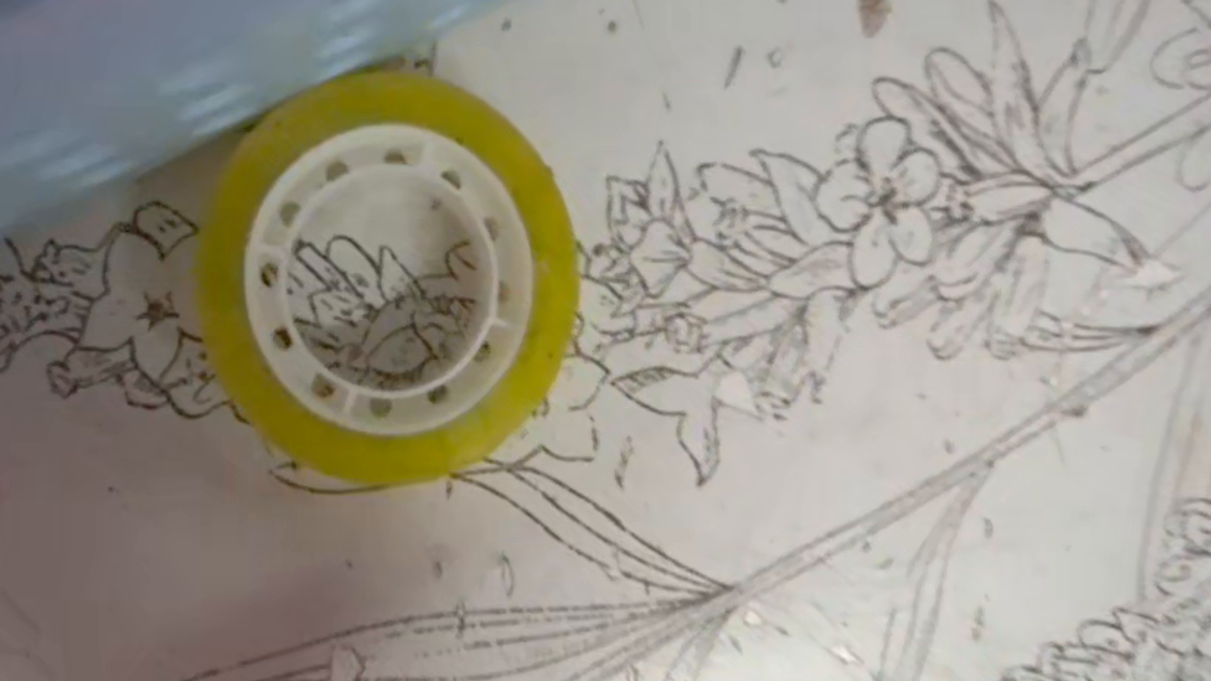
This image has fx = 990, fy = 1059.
Give your best guess for how wide the small glossy yellow tape roll @ 377,96 is.
Answer: 0.050 m
How far back from the lens is the small glossy yellow tape roll @ 377,96?
Answer: 0.132 m
